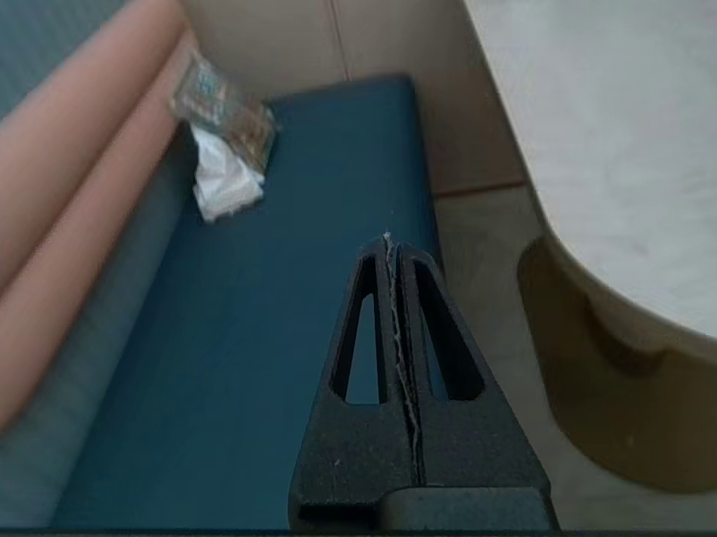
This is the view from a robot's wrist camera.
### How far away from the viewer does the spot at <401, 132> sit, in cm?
about 110.9 cm

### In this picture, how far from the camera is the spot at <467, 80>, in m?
about 1.439 m

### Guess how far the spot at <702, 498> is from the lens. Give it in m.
about 0.938 m

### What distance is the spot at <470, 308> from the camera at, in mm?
about 1355 mm

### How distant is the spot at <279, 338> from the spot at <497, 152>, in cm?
about 114.4 cm

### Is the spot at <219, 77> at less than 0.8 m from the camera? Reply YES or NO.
NO

